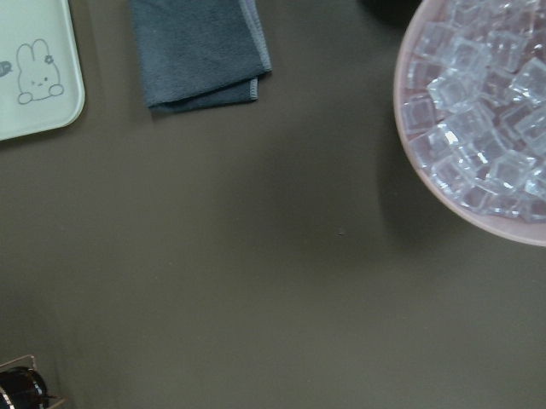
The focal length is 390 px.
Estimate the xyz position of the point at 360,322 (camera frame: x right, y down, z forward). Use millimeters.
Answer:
(82, 113, 374)

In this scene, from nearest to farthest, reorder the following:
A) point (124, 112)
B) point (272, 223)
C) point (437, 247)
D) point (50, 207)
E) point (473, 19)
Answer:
point (473, 19), point (437, 247), point (272, 223), point (124, 112), point (50, 207)

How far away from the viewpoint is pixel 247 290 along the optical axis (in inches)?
15.58

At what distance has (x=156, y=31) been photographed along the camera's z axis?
0.383 meters

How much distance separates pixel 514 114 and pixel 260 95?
212 mm

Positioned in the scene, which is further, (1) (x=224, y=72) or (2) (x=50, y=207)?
(2) (x=50, y=207)

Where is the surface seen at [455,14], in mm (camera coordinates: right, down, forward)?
(129, -135, 280)

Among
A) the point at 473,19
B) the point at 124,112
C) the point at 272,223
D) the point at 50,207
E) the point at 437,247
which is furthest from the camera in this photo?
the point at 50,207

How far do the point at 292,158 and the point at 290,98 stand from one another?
56 mm

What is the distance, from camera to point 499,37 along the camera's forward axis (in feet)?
0.939

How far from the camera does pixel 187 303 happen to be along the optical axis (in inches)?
16.21

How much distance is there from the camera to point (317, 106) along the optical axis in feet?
1.198

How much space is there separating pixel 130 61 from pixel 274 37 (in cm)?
15.2

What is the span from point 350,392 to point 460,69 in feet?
0.995

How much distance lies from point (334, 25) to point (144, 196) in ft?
0.824

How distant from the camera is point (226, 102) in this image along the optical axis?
38.1 centimetres

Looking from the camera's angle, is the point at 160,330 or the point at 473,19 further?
the point at 160,330

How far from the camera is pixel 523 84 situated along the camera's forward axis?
0.289 m

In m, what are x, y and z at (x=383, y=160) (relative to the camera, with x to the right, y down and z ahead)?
(0.099, -0.039, 0.356)

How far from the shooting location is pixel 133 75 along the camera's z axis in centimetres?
40.4

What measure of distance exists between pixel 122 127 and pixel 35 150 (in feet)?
0.366

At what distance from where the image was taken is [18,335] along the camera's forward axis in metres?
0.464
